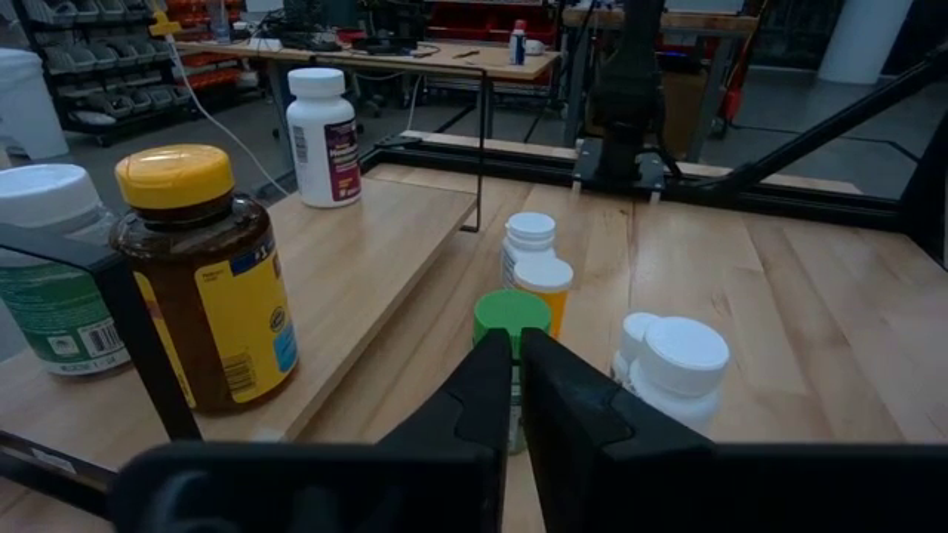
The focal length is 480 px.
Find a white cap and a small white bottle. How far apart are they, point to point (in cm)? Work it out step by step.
White cap: at (48, 191), depth ≈ 23.9 cm
Small white bottle: at (320, 113), depth ≈ 44.6 cm
Gap across the image ≈ 12.8 cm
Depth gap = 44.6 - 23.9 = 20.7 cm
Straight-line distance = √(gap across the image² + depth gap²) = √(12.8² + 20.7²) = 24.3 cm
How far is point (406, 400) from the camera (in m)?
0.341
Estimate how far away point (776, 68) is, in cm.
490.8
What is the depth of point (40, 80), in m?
2.890
